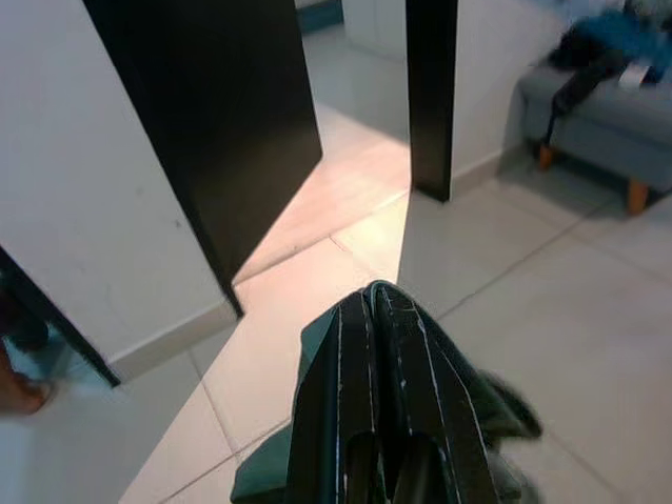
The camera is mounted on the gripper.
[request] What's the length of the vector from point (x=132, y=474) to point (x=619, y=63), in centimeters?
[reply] 144.7cm.
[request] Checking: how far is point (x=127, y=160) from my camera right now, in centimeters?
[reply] 79.6cm.
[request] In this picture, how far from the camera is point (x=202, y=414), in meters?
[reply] 0.937m.
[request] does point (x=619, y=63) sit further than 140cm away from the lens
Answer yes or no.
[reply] No.
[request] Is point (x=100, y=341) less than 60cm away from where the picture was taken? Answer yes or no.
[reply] No.
